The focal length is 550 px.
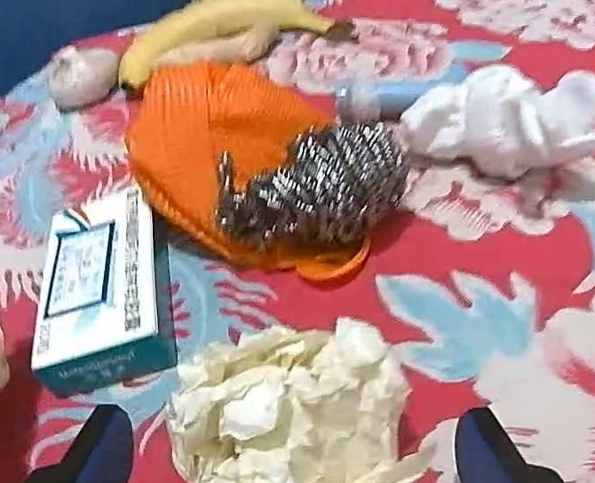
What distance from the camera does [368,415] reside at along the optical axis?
12.1 cm

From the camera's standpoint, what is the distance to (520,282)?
0.18m

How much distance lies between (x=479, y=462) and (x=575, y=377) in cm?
7.0

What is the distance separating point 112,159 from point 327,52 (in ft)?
0.49

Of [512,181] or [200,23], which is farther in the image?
[200,23]

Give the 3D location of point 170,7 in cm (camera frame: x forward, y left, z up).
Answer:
(58.0, 14.7, 27.2)

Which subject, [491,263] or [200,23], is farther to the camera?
[200,23]

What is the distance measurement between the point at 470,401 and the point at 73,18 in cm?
58.4

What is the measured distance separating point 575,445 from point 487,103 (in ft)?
0.44

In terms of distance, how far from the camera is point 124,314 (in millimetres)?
180

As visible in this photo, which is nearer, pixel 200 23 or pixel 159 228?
pixel 159 228

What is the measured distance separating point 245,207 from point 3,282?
5.45 inches

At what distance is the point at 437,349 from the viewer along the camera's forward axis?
17.0 cm

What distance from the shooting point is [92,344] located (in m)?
0.17

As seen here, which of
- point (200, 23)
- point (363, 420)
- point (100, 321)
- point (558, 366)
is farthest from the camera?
point (200, 23)

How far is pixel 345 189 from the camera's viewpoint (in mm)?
186

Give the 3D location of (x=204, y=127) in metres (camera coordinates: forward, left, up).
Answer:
(0.205, 0.036, 0.044)

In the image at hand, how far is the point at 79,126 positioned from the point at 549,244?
29.6 centimetres

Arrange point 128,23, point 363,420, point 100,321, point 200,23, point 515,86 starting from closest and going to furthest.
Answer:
point 363,420, point 100,321, point 515,86, point 200,23, point 128,23

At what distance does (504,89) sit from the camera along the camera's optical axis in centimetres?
20.4

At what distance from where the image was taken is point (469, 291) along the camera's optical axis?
0.18m

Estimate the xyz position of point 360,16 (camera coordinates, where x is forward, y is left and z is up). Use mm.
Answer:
(379, -46, 167)

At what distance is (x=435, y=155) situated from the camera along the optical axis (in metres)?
0.23
